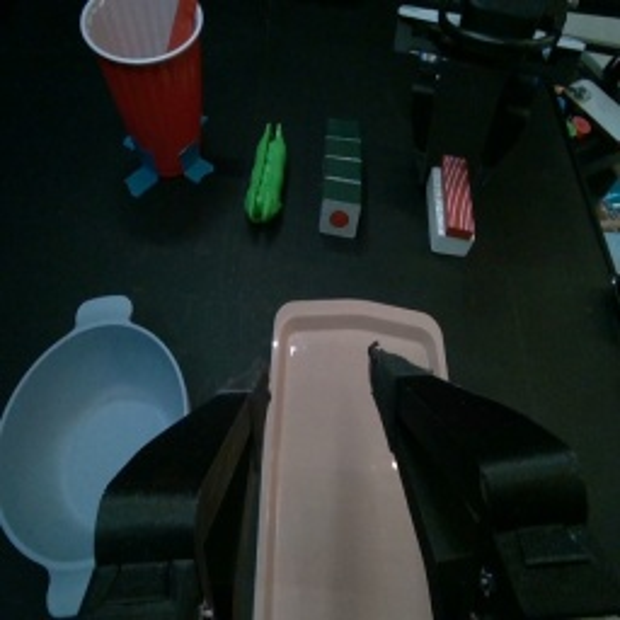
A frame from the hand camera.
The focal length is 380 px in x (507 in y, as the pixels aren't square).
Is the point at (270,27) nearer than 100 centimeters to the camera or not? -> yes
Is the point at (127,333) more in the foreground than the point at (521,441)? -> no
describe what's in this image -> A gripper's two black jaws are over a pale pink tray on a dark table, with a blue-grey bowl, a red cup, a green pea pod-like item and some small blocky toy food pieces around it.
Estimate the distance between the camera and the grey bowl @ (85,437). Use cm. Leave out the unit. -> 28
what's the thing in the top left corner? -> a red cup with a white rim
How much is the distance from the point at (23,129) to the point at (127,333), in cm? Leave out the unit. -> 27
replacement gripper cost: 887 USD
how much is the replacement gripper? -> 887 USD
